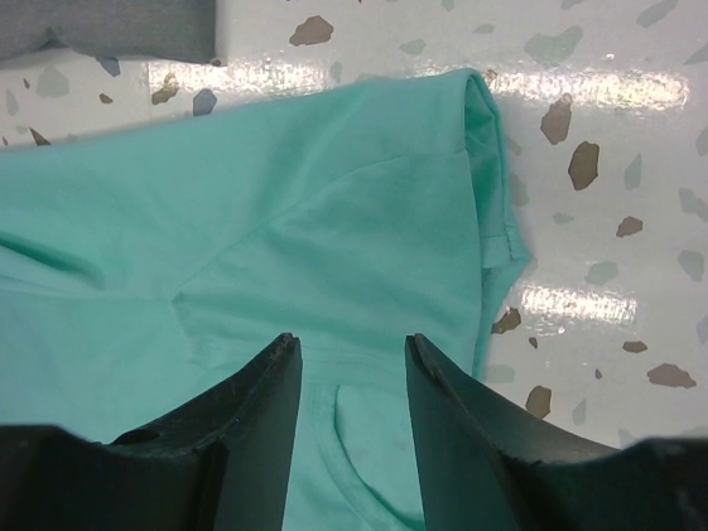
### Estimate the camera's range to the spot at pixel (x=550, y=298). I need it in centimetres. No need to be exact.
24cm

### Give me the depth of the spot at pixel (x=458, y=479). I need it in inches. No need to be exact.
3in

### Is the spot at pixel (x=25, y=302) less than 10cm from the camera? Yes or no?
no

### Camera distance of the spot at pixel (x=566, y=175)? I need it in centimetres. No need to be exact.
22cm

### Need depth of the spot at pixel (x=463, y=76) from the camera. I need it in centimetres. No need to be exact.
21cm

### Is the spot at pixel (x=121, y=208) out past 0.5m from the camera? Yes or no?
no

